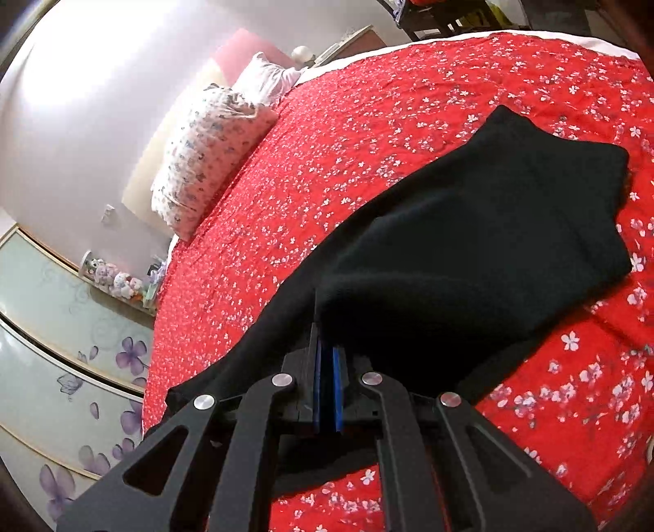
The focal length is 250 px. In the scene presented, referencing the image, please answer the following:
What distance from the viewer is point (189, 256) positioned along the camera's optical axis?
0.922 meters

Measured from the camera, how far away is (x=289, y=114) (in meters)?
0.802

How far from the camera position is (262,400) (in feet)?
0.214

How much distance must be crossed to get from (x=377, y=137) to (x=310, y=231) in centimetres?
15.5

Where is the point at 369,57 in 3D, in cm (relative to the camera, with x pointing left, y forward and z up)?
(-11.7, 51.6, 58.2)

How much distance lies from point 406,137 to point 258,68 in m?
1.397

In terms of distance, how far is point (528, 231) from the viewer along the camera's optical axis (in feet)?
0.354

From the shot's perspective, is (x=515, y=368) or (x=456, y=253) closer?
(x=515, y=368)

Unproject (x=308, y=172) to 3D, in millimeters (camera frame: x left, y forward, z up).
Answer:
(31, 395, 154)

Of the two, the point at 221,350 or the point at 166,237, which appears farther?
the point at 166,237

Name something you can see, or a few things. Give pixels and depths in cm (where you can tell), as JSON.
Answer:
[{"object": "pillow", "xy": [204, 151], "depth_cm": 83.2}, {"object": "bedspread", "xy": [368, 135], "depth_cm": 31.7}, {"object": "wardrobe doors", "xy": [53, 368]}]

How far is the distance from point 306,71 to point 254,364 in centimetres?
147.1

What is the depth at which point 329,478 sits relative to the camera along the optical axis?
12.5cm

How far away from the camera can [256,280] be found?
1.164 feet

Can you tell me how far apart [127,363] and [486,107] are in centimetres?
231.2

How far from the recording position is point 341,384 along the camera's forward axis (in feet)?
0.242

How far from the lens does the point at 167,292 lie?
98.6 centimetres

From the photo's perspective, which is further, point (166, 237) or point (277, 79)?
point (166, 237)
